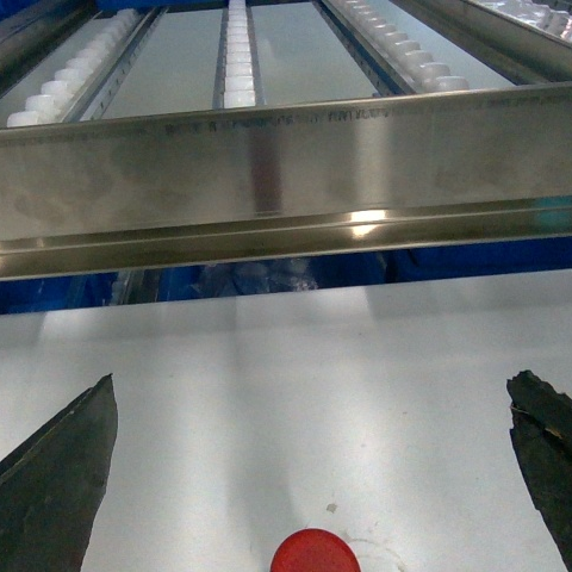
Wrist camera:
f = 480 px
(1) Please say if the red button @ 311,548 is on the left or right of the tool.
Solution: That's right.
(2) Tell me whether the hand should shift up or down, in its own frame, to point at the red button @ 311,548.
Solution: It's down.
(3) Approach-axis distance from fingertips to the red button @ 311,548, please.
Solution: Still 4.6 centimeters.
